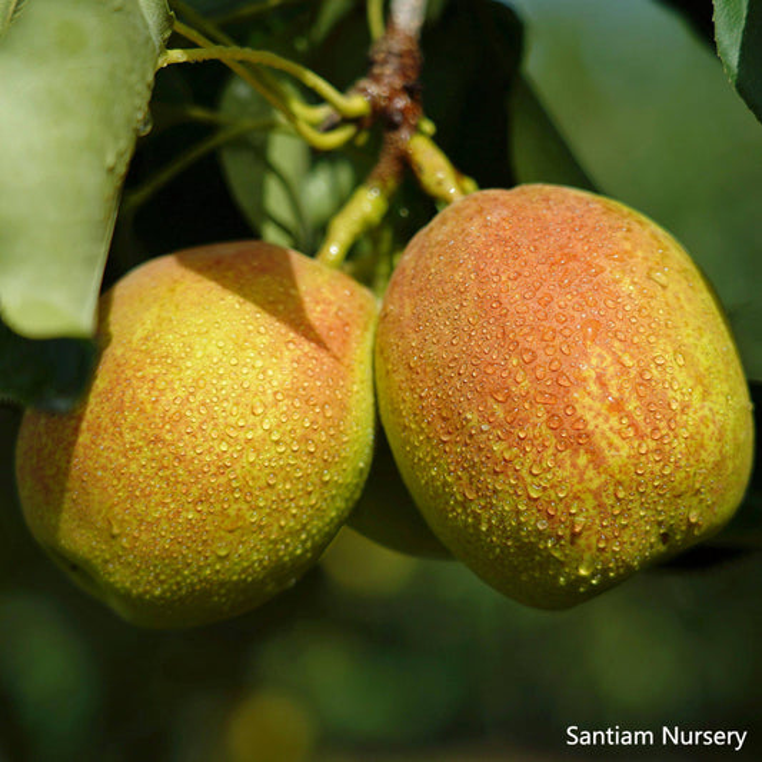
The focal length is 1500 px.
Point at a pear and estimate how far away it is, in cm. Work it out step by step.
Pixel: (559, 391)
Endpoints: (476, 193), (634, 571)
Apparent size = √((634 − 476)² + (571 − 193)²) = 410 px
Physical size ≈ 7.4 cm
Depth = focal length × physical size ÷ apparent size = 1500 × 7.4 ÷ 410 = 27.1 cm
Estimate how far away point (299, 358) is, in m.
0.280
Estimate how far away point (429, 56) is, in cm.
37.6
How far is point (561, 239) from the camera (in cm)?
27.8
